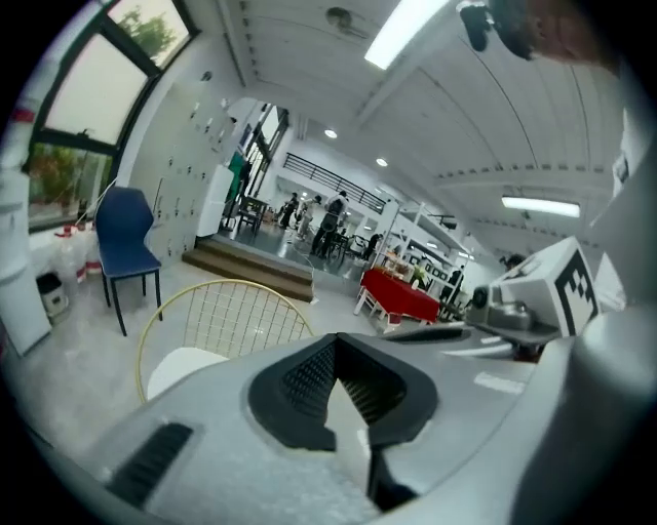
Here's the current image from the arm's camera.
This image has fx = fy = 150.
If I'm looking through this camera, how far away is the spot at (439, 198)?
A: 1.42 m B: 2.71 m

B

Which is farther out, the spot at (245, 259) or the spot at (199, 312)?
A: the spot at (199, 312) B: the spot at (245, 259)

B

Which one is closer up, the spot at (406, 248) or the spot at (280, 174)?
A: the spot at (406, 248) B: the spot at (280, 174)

A

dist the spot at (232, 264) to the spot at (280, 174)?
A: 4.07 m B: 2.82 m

A

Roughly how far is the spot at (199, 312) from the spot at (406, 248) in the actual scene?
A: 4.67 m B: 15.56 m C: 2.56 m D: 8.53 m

C

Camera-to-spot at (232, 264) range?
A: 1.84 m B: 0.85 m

A

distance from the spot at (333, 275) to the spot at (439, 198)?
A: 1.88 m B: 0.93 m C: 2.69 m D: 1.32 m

C

